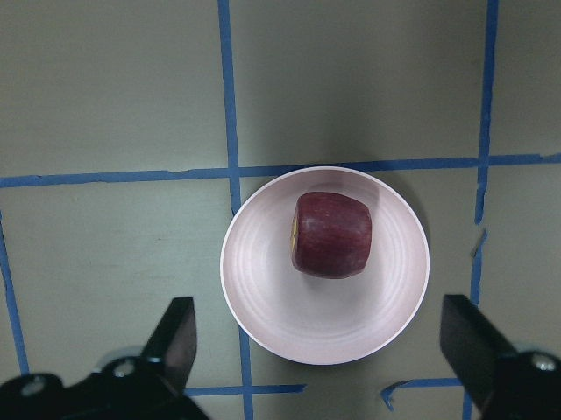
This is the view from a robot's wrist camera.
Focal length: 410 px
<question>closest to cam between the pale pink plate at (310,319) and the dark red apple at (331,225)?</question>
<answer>The dark red apple</answer>
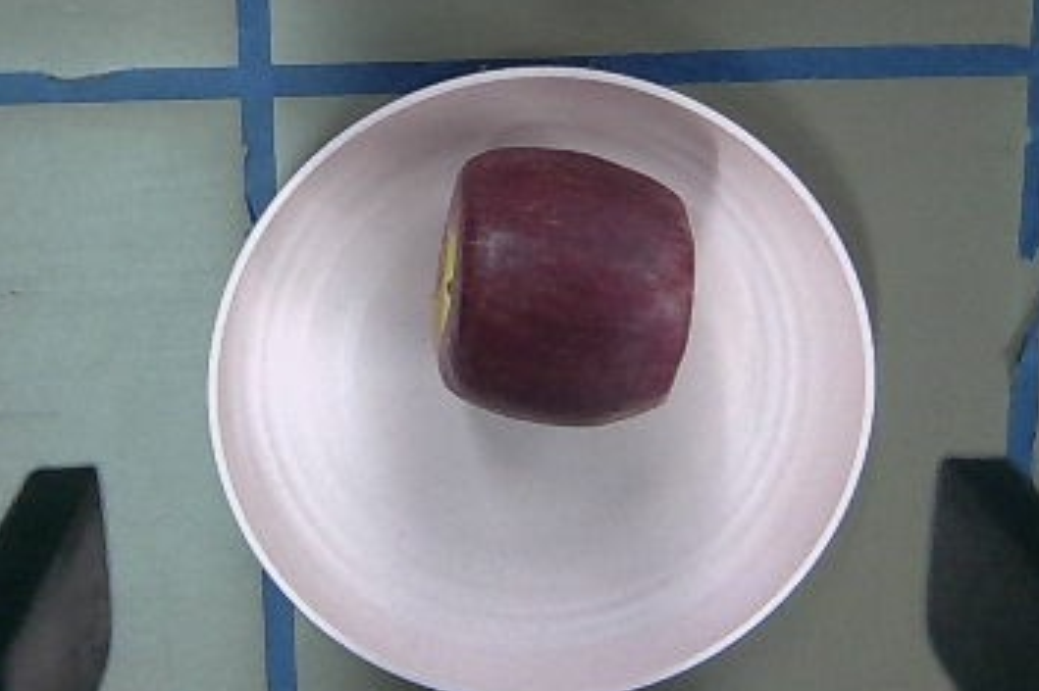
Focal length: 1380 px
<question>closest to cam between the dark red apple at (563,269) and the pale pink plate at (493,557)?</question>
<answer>The dark red apple</answer>
